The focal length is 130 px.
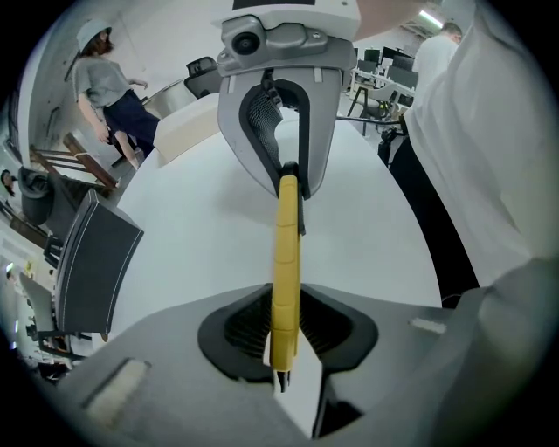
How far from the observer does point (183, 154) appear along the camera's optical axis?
9.50 inches

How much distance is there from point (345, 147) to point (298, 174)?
15.9 cm

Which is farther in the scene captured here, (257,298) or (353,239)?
(353,239)

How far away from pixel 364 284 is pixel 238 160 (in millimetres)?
238

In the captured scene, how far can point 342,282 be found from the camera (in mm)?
106

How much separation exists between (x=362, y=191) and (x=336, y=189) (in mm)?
33

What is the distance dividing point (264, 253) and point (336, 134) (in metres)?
0.25

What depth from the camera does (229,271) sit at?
12.0 centimetres

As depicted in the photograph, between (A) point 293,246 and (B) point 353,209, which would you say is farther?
(B) point 353,209

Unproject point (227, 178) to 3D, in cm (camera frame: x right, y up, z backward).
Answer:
(-7.9, 6.2, -18.1)

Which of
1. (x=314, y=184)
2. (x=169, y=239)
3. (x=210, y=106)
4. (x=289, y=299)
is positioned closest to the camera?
(x=289, y=299)

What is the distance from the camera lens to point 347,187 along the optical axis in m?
0.15

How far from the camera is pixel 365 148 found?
187 mm

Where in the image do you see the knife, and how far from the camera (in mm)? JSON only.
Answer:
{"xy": [286, 261], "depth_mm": 70}

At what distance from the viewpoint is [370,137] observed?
1.44 m

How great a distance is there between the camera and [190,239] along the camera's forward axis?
0.14m

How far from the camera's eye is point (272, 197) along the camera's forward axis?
6.17 inches

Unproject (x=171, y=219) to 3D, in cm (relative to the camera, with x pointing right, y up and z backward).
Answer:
(-15.9, 0.1, -15.7)
